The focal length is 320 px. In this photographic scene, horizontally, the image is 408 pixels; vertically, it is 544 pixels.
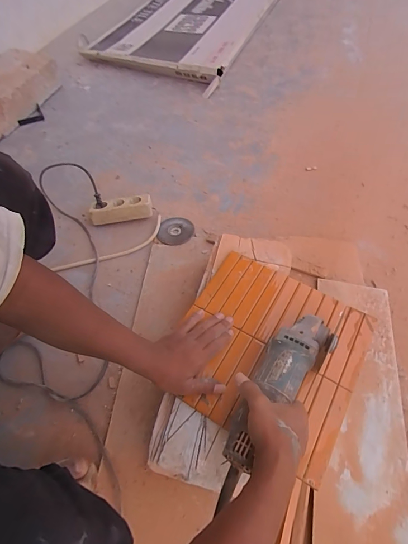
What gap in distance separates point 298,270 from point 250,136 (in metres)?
0.567

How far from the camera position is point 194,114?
44.99 inches

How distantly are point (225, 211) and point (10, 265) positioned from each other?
62.4 centimetres

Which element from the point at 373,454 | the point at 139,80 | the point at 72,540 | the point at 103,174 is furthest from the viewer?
the point at 139,80

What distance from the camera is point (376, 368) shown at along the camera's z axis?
60.7 cm

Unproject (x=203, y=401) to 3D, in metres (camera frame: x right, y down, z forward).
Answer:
(-0.001, 0.200, 0.488)

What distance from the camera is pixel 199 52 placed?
1294mm

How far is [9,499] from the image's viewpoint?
0.807 feet

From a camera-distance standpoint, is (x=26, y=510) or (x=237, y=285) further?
(x=237, y=285)

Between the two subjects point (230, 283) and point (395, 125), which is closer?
point (230, 283)

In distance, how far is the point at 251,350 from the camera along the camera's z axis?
0.535 meters

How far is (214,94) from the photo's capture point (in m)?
1.239

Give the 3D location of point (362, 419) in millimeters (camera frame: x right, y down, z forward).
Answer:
(280, 261, 559)

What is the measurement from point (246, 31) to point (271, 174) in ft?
2.583

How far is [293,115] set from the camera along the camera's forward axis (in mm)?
1115

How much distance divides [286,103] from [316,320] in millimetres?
976

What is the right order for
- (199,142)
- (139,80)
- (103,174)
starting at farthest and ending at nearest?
(139,80)
(199,142)
(103,174)

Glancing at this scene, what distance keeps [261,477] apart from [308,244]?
0.589 meters

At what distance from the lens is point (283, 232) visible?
2.722 ft

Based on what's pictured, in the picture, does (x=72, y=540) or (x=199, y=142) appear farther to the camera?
(x=199, y=142)

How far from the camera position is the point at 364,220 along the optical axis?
851 mm

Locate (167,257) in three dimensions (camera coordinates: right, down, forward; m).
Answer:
(-0.090, -0.035, 0.773)

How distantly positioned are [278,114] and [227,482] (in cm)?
114.0
